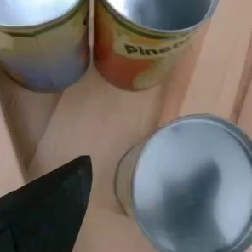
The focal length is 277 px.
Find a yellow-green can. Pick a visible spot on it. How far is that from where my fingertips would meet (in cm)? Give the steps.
Where the fingertips would meet: at (189, 165), depth: about 10.9 cm
Yellow-green can: at (198, 189), depth: about 12.2 cm
Forward = object depth - fingertip depth = 12.2 - 10.9 = 1.3 cm
Right of the fingertips: about 0.5 cm
Down from the fingertips: about 1.3 cm
Total distance = sqrt(forward^2 + right^2 + down^2) = sqrt(1.3^2 + 0.5^2 + 1.3^2) = 1.9 cm
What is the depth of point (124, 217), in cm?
20.8
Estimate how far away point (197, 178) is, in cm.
12.2
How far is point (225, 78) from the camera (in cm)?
25.3
